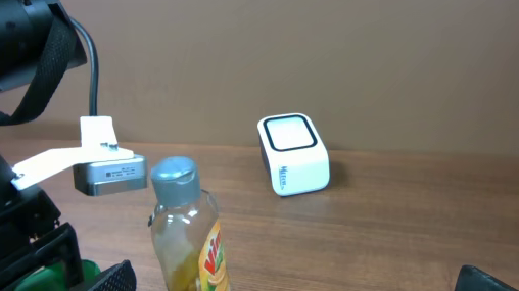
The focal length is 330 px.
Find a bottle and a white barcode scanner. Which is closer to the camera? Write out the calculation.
Bottle: pixel (186, 228), depth ≈ 22.6 cm
White barcode scanner: pixel (294, 153), depth ≈ 48.3 cm
Compare the depths: 22.6 < 48.3
Answer: bottle
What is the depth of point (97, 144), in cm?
24.5
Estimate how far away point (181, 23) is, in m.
0.59
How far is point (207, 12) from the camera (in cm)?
56.8
